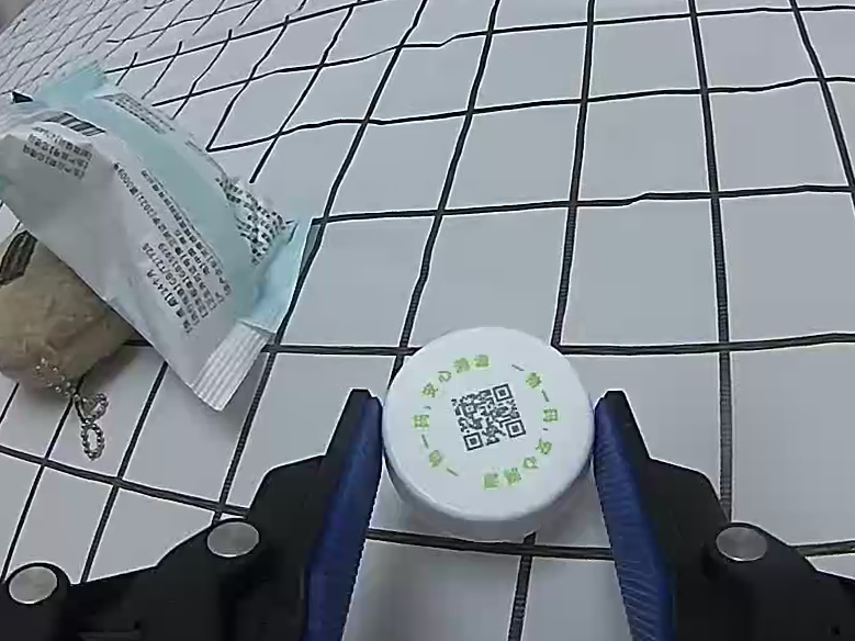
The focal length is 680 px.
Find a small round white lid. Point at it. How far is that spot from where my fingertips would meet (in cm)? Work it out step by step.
Where the fingertips would meet: at (490, 446), depth ≈ 12.9 cm
Small round white lid: at (484, 414), depth ≈ 11.7 cm
Forward = object depth - fingertip depth = 11.7 - 12.9 = -1.2 cm
Right of the fingertips ≈ -0.1 cm
Down from the fingertips ≈ -0.9 cm
Total distance = √(forward² + right² + down²) = √((-1.2)² + (-0.1)² + (-0.9)²) = 1.5 cm
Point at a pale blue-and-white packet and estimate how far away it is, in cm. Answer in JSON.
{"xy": [180, 246], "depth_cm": 15.9}
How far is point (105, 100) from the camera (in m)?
0.172
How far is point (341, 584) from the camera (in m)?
0.079
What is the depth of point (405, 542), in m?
0.133
